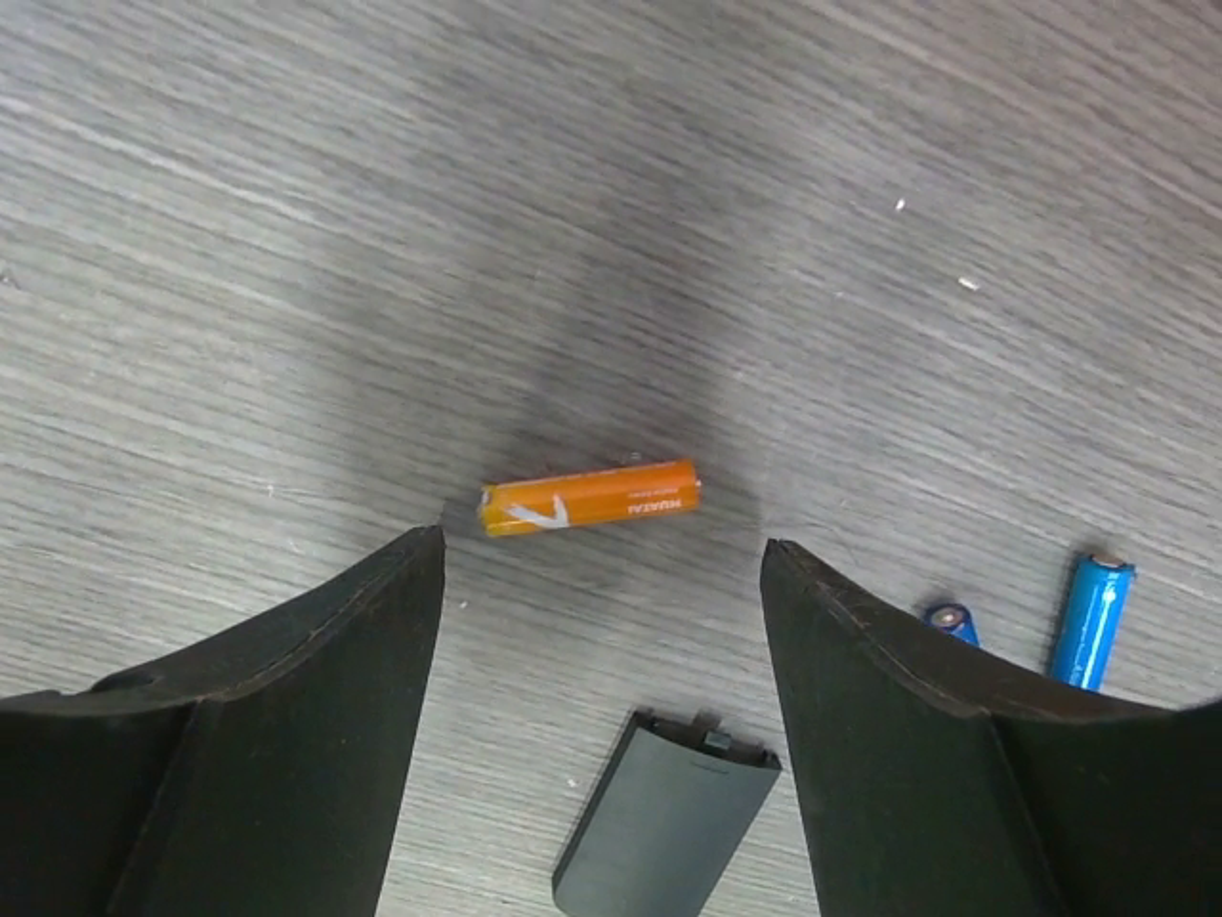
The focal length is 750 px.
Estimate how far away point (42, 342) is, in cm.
13.6
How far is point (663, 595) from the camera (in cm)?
16.4
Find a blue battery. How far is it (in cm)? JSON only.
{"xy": [1100, 577], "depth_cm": 16.3}
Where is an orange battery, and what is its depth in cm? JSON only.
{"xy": [617, 495], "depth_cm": 14.2}
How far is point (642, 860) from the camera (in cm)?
18.2
